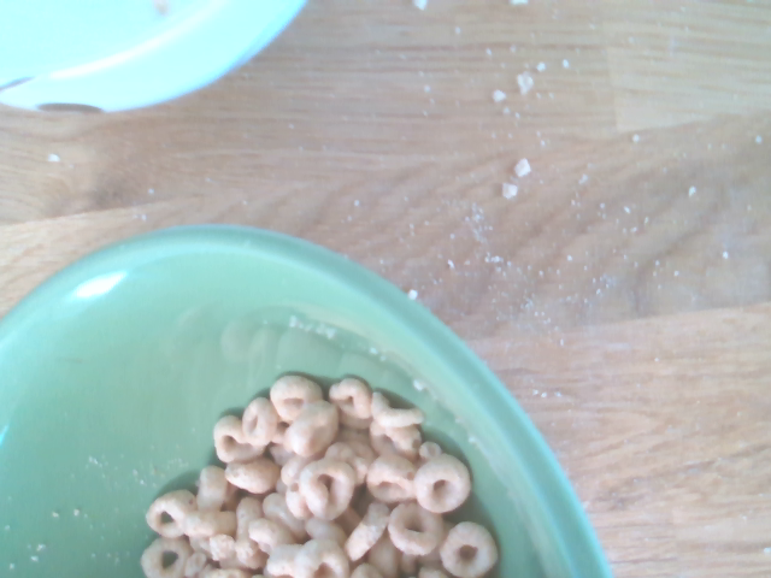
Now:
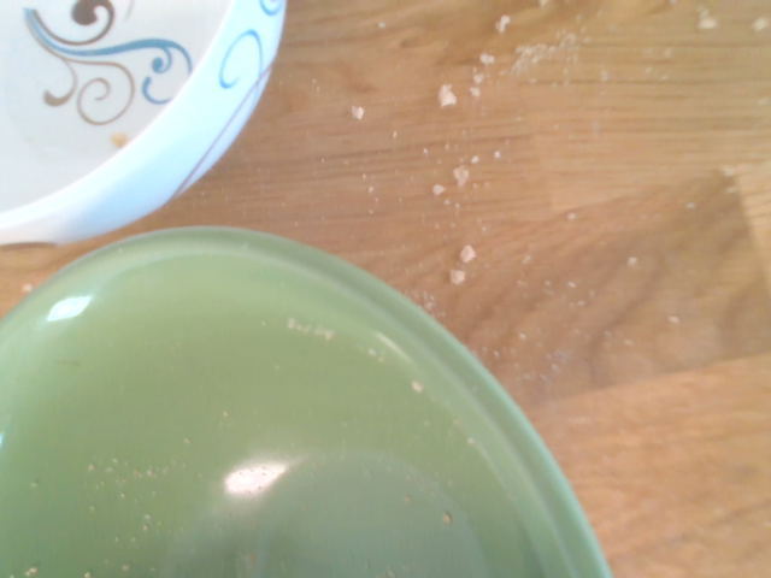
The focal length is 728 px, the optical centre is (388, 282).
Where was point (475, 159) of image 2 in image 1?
[541, 66]
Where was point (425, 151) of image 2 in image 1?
[489, 52]
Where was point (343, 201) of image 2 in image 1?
[397, 99]
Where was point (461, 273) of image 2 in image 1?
[514, 188]
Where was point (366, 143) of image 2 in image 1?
[427, 37]
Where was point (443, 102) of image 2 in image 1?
[513, 1]
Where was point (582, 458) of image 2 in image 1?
[614, 383]
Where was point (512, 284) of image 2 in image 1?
[565, 204]
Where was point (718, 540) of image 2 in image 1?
[736, 471]
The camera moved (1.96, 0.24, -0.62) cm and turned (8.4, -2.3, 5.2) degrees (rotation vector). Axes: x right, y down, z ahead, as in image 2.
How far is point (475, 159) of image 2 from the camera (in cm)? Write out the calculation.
Match in image 1: (541, 66)
Lens distortion: small
Without the rotation = (541, 66) rotated by (-8.4, 2.3, -5.2) degrees = (551, 163)
Parallax in x = 551 − 475 = 76 px
Pixels from centre = 551 − 388 = 163 px
Depth = (focal length × move right − pixels from centre × move ahead) ÷ parallax = (728 × 1.96 − 163 × (-0.62)) ÷ 76 = (1426.88 − (-101.06)) ÷ 76 = 1527.94 ÷ 76 = 20.1 cm
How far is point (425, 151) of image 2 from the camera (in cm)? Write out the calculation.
Match in image 1: (489, 52)
Lens distortion: small
Without the rotation = (489, 52) rotated by (-8.4, 2.3, -5.2) degrees = (499, 155)
Parallax in x = 499 − 425 = 74 px
Pixels from centre = 499 − 388 = 111 px
Depth = (focal length × move right − pixels from centre × move ahead) ÷ parallax = (728 × 1.96 − 111 × (-0.62)) ÷ 74 = (1426.88 − (-68.82)) ÷ 74 = 1495.7 ÷ 74 = 20.2 cm
